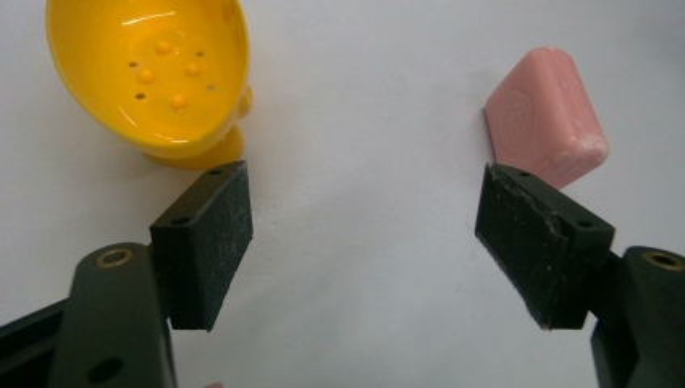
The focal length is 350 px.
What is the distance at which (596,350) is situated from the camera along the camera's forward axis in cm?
7.1

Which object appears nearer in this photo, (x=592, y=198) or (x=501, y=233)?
(x=501, y=233)

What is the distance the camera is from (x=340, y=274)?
16.6 cm

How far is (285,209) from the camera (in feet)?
0.574

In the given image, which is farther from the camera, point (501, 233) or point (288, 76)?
point (288, 76)

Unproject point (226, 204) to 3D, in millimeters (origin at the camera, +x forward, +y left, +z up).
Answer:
(92, 30, -3)

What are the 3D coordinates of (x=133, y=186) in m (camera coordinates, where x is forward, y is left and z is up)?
(0.164, 0.098, 0.004)

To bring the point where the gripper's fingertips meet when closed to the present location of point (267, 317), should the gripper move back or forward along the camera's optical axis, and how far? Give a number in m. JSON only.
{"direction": "forward", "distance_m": 0.042}

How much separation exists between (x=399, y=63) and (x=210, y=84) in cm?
13.4

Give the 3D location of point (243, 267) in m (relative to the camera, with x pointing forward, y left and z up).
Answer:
(0.157, 0.045, -0.033)

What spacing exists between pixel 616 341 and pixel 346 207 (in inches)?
5.08

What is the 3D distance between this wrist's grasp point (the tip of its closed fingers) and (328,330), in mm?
79

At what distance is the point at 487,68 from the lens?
0.866ft

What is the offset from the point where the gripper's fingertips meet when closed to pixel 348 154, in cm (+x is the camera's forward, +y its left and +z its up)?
(9.1, 0.2, 1.8)

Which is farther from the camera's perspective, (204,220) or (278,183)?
(278,183)

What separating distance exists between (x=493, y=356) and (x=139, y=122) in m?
0.191

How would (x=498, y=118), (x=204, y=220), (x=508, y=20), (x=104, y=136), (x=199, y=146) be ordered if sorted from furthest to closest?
(x=508, y=20), (x=498, y=118), (x=104, y=136), (x=199, y=146), (x=204, y=220)

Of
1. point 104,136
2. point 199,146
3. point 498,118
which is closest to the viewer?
point 199,146

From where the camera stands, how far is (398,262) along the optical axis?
0.175 metres

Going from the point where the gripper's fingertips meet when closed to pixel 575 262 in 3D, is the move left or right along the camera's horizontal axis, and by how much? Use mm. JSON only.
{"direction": "right", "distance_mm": 44}

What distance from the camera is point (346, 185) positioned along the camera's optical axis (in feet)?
0.621

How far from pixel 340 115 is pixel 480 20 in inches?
6.86

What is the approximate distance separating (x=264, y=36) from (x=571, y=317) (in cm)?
22.5

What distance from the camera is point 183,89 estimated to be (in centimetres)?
16.7

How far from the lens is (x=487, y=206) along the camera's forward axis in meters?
0.104

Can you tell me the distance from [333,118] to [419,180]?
0.203 ft

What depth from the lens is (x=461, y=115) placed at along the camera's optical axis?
0.234 m
